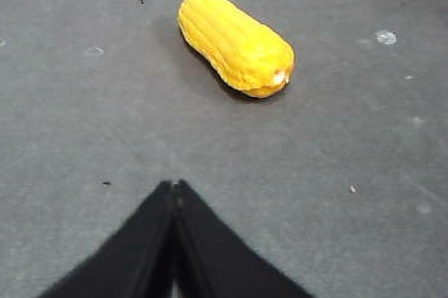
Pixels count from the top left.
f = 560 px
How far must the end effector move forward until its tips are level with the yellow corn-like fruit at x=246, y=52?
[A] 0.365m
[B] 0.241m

B

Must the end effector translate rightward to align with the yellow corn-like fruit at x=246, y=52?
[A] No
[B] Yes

B

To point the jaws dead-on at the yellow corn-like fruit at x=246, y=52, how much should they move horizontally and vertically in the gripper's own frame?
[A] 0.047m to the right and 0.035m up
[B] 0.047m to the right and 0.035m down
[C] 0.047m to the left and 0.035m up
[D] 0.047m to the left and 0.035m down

B

